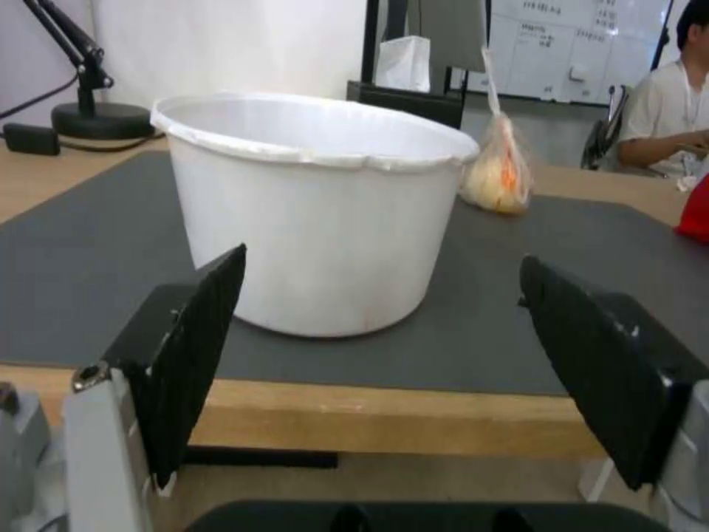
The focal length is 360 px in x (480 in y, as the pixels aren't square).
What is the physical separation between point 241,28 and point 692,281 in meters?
0.79

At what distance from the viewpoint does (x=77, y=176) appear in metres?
0.42

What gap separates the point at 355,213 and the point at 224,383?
101 millimetres

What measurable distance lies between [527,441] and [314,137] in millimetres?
287

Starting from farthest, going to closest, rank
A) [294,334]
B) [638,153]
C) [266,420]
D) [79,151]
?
1. [638,153]
2. [79,151]
3. [294,334]
4. [266,420]

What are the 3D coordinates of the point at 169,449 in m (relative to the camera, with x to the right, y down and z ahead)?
(-0.043, 0.032, 0.083)

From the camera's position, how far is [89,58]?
1.878ft

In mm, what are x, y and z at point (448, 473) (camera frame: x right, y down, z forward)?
(298, 490, 1124)

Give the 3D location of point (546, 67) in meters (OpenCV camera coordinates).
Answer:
(1.479, -1.142, 2.743)

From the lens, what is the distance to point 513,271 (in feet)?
1.15

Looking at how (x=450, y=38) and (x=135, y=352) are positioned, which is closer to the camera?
(x=135, y=352)

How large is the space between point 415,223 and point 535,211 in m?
0.37

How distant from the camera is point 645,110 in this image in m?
1.81

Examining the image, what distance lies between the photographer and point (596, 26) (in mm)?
2687

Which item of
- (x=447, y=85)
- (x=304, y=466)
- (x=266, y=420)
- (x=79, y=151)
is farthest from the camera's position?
(x=447, y=85)

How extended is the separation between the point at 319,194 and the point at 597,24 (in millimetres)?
3375

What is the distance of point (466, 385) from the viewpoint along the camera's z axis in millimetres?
219

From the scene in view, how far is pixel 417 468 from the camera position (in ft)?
3.70

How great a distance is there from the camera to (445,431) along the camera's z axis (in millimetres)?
205

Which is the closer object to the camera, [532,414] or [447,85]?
[532,414]

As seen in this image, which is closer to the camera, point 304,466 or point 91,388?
point 91,388

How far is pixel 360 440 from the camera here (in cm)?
20.1

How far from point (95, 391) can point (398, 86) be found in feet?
2.31
